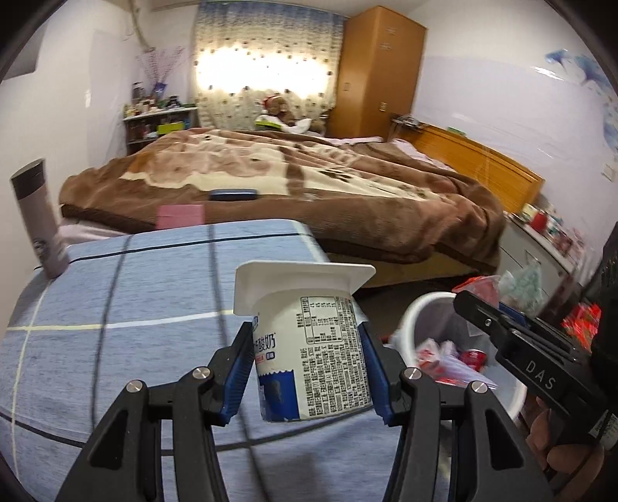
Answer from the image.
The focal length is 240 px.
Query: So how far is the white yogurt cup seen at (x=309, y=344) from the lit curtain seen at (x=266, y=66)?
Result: About 2.67 meters
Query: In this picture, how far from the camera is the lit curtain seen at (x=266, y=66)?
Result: About 1.74 meters
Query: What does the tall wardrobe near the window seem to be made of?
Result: It seems to be made of wood.
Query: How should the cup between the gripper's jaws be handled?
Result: Grip gently to avoid crushing it.
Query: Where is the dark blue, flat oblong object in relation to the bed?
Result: It is on top of the bed's brown blanket, near the edge facing the table.
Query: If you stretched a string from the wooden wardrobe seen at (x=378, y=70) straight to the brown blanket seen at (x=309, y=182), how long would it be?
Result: About 1.58 meters
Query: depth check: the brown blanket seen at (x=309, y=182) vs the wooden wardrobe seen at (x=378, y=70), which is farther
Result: The wooden wardrobe
